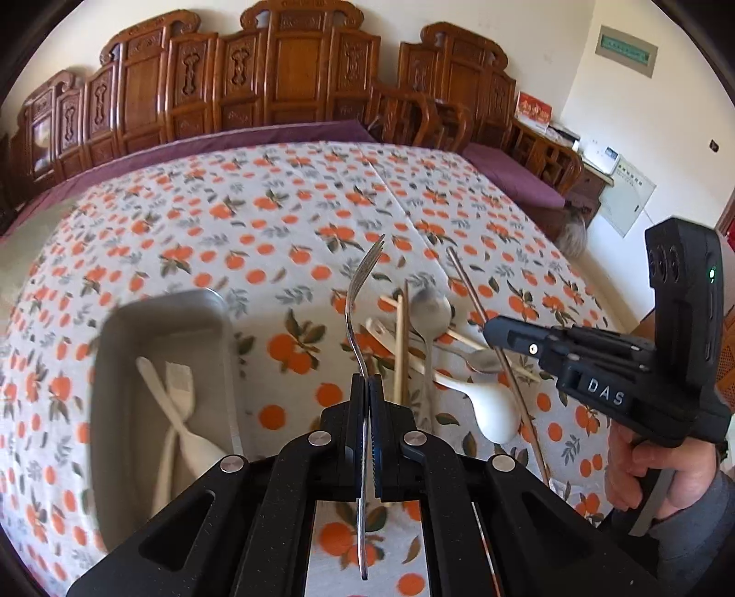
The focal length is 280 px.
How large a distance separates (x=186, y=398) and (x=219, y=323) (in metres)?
0.073

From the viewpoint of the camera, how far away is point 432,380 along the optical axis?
24.1cm

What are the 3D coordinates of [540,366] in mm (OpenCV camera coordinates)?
(102, 32, 141)

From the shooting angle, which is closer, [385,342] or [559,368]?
[559,368]

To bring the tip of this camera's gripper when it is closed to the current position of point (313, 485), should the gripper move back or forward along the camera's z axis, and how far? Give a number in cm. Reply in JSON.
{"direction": "back", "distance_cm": 6.5}

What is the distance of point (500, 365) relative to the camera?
261 mm

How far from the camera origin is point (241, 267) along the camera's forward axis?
28.8 centimetres

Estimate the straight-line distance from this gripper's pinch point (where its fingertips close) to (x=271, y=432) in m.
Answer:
0.110

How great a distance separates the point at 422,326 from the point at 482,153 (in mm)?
1153

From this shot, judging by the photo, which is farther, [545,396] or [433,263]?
[433,263]

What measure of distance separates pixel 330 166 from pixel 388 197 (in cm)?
14.2

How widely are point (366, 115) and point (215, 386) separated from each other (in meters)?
1.259

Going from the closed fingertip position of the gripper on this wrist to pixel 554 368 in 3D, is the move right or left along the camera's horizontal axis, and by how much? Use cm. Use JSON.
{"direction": "right", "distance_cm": 10.2}

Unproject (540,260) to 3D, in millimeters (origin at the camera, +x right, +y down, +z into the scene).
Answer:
(289, -87, 403)

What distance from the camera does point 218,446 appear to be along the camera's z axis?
17.4 centimetres

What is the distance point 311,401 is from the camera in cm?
21.3

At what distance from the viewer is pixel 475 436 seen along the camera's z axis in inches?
8.39

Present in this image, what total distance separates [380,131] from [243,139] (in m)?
0.525

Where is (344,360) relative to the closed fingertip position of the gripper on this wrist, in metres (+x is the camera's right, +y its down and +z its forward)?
(-0.019, 0.007, 0.110)

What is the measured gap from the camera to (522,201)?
0.877 meters

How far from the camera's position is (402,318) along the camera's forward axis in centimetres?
26.5

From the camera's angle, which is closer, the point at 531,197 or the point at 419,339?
the point at 419,339

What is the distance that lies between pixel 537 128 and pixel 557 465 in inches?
69.87

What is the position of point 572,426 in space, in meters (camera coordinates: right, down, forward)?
(0.220, 0.122, 0.226)

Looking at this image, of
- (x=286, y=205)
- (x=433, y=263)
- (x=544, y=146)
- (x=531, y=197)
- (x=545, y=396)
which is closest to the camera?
(x=545, y=396)

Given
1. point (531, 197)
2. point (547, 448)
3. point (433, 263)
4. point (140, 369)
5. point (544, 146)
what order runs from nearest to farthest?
1. point (140, 369)
2. point (547, 448)
3. point (433, 263)
4. point (531, 197)
5. point (544, 146)

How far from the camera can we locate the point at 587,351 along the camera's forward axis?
11.8 centimetres
